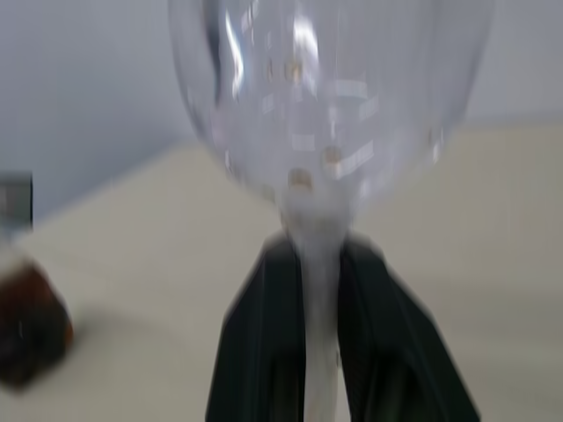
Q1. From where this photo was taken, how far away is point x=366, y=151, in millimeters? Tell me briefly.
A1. Point x=366, y=151 sits about 77 mm away.

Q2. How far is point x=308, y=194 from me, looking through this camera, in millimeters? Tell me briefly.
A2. Point x=308, y=194 sits about 77 mm away.

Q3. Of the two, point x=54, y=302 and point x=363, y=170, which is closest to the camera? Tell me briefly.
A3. That's point x=363, y=170.

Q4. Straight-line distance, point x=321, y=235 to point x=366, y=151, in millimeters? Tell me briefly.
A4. That's roughly 21 mm.

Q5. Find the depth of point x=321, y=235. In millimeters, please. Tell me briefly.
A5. I'd estimate 78 mm.

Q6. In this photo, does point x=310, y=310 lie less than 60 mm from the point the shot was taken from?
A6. no

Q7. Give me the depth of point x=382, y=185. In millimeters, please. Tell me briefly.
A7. Looks like 79 mm.

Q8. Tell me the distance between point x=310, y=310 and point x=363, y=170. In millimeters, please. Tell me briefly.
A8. ~34 mm

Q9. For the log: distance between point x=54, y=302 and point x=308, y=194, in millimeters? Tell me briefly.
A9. roughly 304 mm

